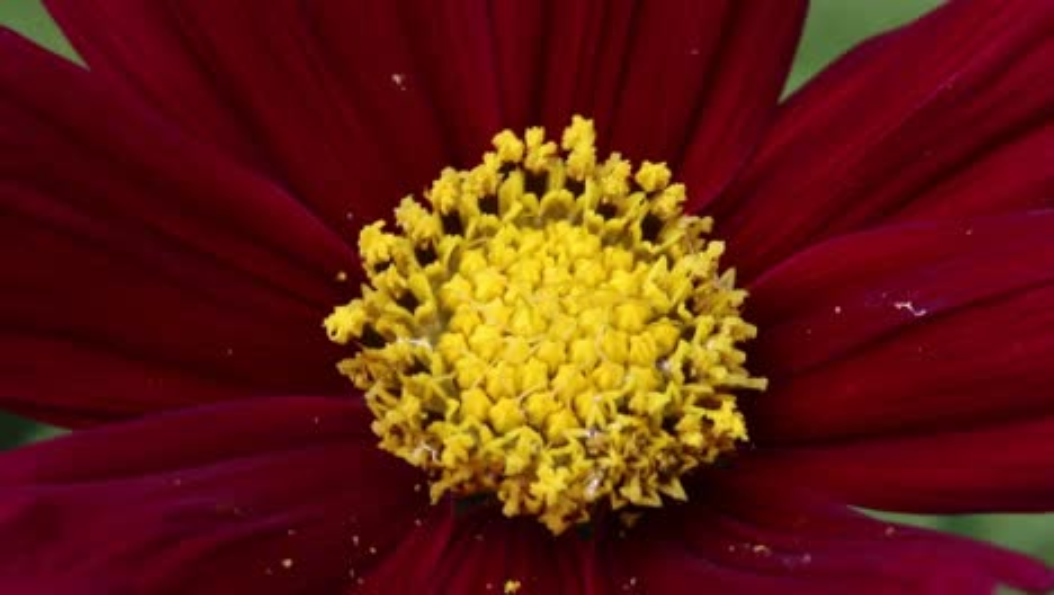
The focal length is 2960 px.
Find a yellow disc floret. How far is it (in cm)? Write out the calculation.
Location: (550, 334)
Endpoints: (365, 267), (762, 388)
Size in pixels = √((762 − 365)² + (388 − 267)²) = 415 px
Actual size ≈ 1.5 cm
Distance = focal length × actual size ÷ size in pixels = 2960 × 1.5 ÷ 415 = 10.7 cm
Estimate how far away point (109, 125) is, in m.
0.102
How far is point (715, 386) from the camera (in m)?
0.107
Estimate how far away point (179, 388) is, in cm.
10.4
